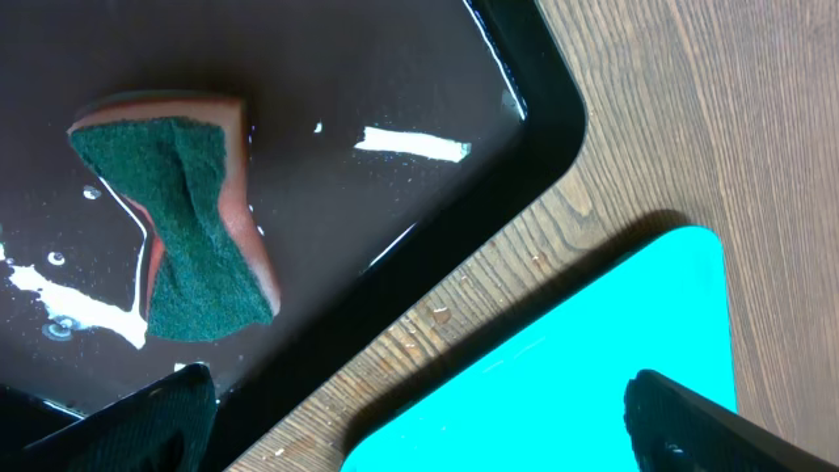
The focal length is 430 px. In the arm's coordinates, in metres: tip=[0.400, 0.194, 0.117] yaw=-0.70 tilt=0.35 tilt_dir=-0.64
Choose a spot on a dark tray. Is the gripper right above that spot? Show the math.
Dark tray: pixel (374, 218)
Going straight down, the gripper lands at: (331, 207)
Gap right in the picture: about 0.021 m
Gap up in the picture: about -0.007 m
Picture right, in the arm's axes = (cos(yaw), sin(yaw)) = (cos(-0.70), sin(-0.70)) = (0.765, -0.644)
Picture up, in the arm's axes = (-sin(yaw), cos(yaw)) = (0.644, 0.765)
Move = gap right * picture right + gap up * picture up = 0.021 * (0.765, -0.644) + (-0.007) * (0.644, 0.765) = (0.012, -0.019) m
Goal = tip + move = (0.400, 0.194) + (0.012, -0.019) = (0.412, 0.175) m
Distance to move = sqrt(0.012^2 + (-0.019)^2) = 0.022 m
Lined up (within 0.02 m)? 0.022 >= 0.02, so no
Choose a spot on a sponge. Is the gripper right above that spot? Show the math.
Sponge: pixel (161, 146)
Going straight down, the gripper lands at: (331, 207)
Gap right in the picture: about -0.057 m
Gap up in the picture: about 0.040 m
Picture right, in the arm's axes = (cos(yaw), sin(yaw)) = (cos(-0.70), sin(-0.70)) = (0.765, -0.644)
Picture up, in the arm's axes = (-sin(yaw), cos(yaw)) = (0.644, 0.765)
Move = gap right * picture right + gap up * picture up = -0.057 * (0.765, -0.644) + 0.040 * (0.644, 0.765) = (-0.018, 0.067) m
Goal = tip + move = (0.400, 0.194) + (-0.018, 0.067) = (0.382, 0.261) m
Distance to move = sqrt((-0.018)^2 + 0.067^2) = 0.069 m
Lined up (within 0.02 m)? 0.069 >= 0.02, so no
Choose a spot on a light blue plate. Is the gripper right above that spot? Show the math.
Light blue plate: pixel (526, 414)
Going straight down, the gripper lands at: (331, 207)
Gap right in the picture: about 0.131 m
Gap up in the picture: about -0.183 m
Picture right, in the arm's axes = (cos(yaw), sin(yaw)) = (cos(-0.70), sin(-0.70)) = (0.765, -0.644)
Picture up, in the arm's axes = (-sin(yaw), cos(yaw)) = (0.644, 0.765)
Move = gap right * picture right + gap up * picture up = 0.131 * (0.765, -0.644) + (-0.183) * (0.644, 0.765) = (-0.018, -0.224) m
Goal = tip + move = (0.400, 0.194) + (-0.018, -0.224) = (0.382, -0.030) m
Distance to move = sqrt((-0.018)^2 + (-0.224)^2) = 0.225 m
Lined up (within 0.02 m)? 0.225 >= 0.02, so no
